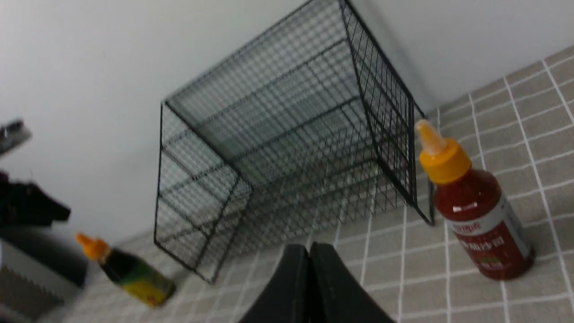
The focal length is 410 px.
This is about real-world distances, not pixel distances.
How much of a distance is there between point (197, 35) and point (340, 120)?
0.256 meters

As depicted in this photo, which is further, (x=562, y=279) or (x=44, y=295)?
(x=44, y=295)

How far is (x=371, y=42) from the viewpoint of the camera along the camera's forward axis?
0.557 metres

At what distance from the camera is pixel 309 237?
1.936 feet

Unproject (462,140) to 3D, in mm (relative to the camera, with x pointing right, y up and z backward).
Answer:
(215, 37, -528)

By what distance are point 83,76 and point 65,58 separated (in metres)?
0.038

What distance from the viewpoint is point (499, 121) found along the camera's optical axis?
0.508 meters

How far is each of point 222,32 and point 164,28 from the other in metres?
0.090

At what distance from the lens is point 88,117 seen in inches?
29.97

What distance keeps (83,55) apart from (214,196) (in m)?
0.345

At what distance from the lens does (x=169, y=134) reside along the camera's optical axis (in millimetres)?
749

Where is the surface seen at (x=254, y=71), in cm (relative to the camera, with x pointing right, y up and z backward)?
(-6.4, 15.1, -63.2)

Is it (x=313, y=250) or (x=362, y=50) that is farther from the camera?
(x=362, y=50)

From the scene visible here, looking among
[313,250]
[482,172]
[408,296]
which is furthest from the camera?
[408,296]

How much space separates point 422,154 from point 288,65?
349 mm

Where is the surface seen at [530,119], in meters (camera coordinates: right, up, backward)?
(0.274, 0.057, -0.477)

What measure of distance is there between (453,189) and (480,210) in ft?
0.085

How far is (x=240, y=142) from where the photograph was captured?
73.4cm

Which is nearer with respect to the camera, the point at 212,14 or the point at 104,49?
the point at 212,14

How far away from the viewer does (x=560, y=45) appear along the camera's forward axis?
528 millimetres

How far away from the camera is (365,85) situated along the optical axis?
0.583 meters

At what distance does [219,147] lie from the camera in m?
0.750

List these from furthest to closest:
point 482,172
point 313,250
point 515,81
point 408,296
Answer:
point 515,81
point 408,296
point 482,172
point 313,250
